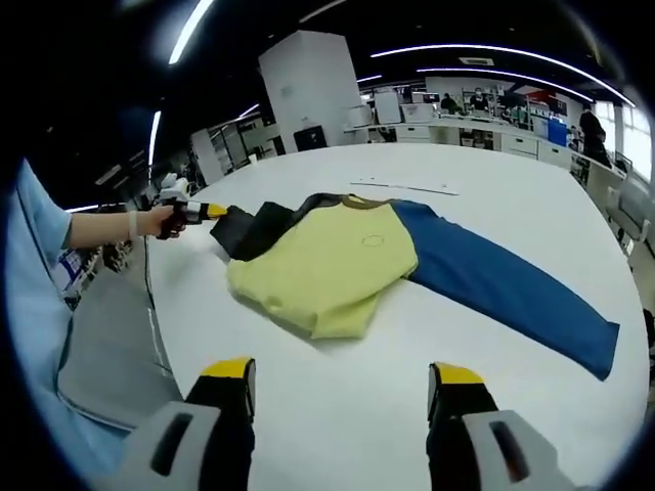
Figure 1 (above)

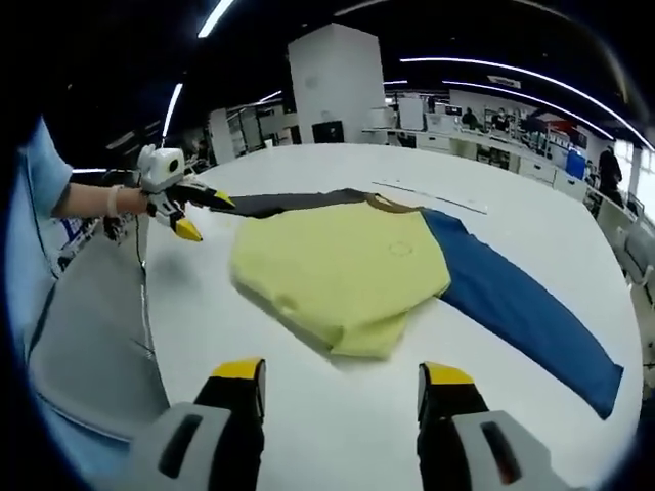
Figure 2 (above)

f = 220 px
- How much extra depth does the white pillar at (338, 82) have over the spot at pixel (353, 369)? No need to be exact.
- 1953 mm
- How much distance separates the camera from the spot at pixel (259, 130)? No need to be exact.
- 4844 mm
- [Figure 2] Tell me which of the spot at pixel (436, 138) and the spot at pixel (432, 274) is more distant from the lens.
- the spot at pixel (436, 138)
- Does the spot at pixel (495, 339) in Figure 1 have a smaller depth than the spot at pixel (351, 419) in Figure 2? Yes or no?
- no
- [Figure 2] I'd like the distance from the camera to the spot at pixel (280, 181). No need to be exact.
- 628 mm
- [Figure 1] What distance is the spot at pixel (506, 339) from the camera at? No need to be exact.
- 151 mm
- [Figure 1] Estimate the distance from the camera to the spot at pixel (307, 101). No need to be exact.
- 2276 mm
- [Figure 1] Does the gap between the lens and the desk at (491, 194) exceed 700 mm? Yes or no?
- no
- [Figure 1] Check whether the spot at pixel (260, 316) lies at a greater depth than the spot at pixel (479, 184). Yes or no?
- no
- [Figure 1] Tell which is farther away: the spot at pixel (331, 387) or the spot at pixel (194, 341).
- the spot at pixel (194, 341)
